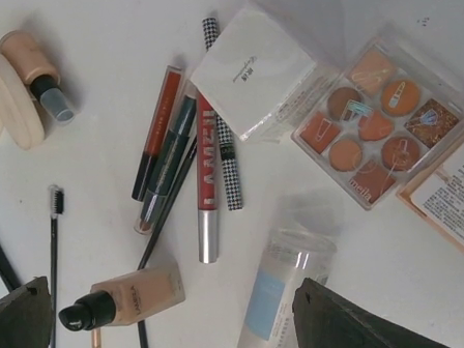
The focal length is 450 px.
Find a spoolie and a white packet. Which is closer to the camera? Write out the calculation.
Spoolie: at (54, 255), depth ≈ 44.3 cm
White packet: at (252, 58), depth ≈ 23.8 cm
Depths: 23.8 < 44.3
Closer: white packet
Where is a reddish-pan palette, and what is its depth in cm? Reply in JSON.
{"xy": [379, 115], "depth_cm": 24.0}
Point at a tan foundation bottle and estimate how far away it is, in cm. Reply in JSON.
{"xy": [134, 295], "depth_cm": 31.0}
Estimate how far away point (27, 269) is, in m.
0.481
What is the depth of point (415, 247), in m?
0.245
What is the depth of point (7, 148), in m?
0.469
